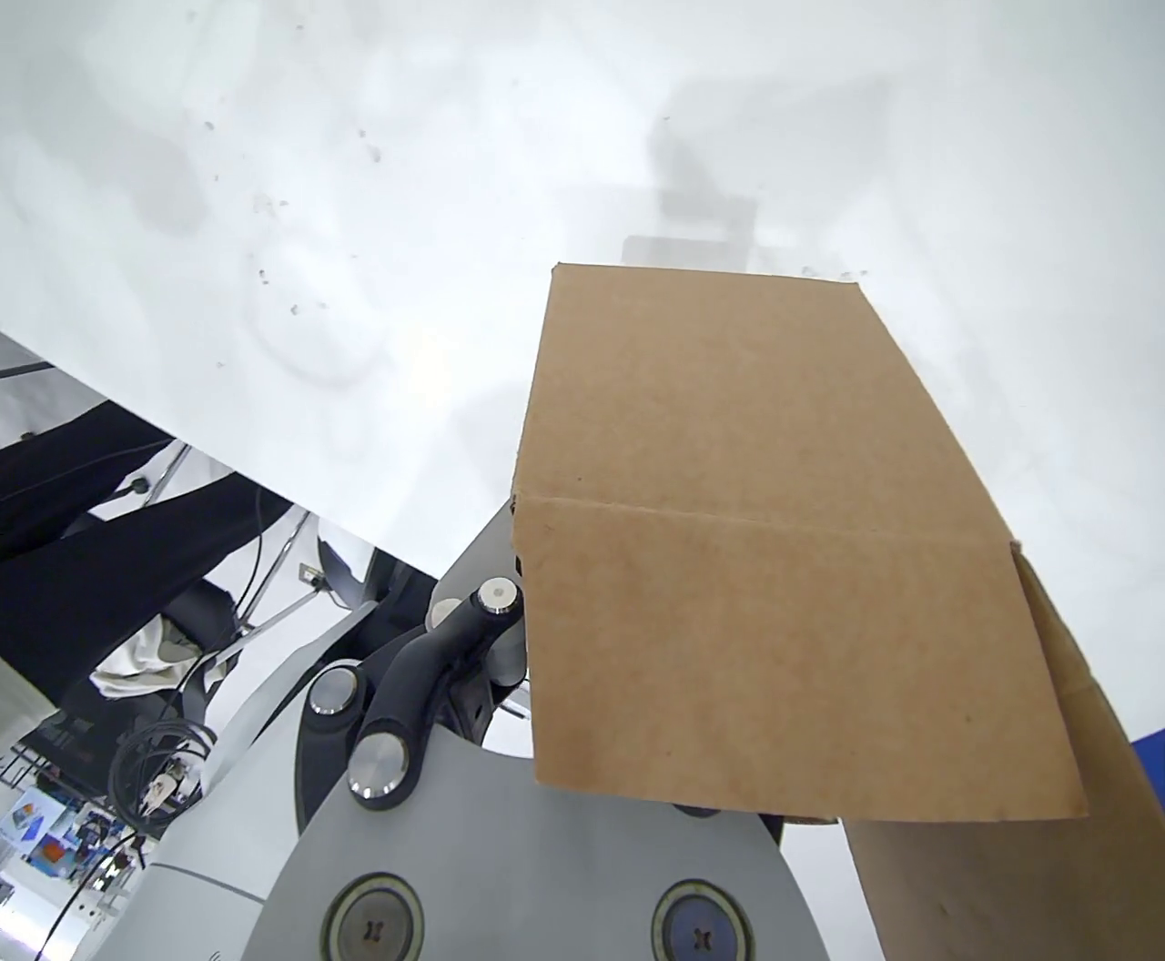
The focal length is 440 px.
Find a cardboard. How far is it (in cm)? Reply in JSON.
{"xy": [774, 591], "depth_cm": 5.5}
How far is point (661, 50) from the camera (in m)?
0.134
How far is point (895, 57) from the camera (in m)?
0.119
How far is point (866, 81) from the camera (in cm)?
12.5
